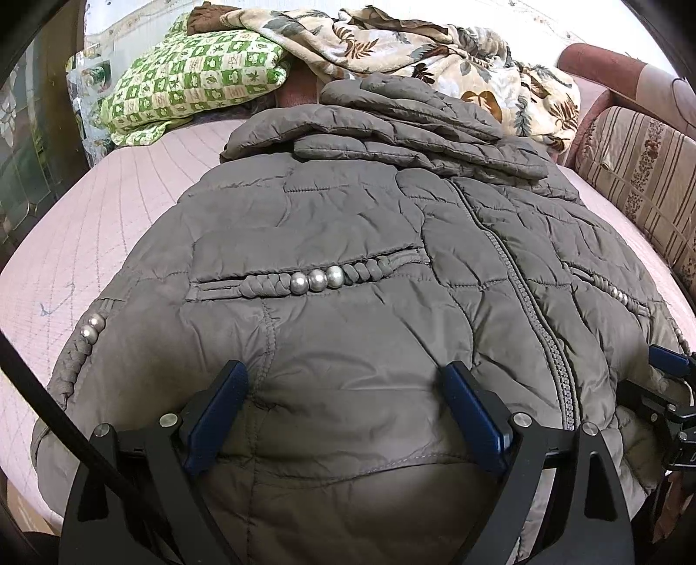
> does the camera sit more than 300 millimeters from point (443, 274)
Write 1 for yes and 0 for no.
0
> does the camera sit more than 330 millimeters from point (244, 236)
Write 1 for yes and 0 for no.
0
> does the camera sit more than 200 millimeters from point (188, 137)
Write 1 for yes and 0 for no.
1
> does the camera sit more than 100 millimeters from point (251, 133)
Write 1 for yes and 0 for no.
1
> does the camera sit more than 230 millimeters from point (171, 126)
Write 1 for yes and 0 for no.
1
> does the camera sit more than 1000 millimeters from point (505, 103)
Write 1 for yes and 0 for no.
0
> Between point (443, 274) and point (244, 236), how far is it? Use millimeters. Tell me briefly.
About 118 millimeters apart.
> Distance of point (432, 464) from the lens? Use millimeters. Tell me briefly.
About 72 millimeters.
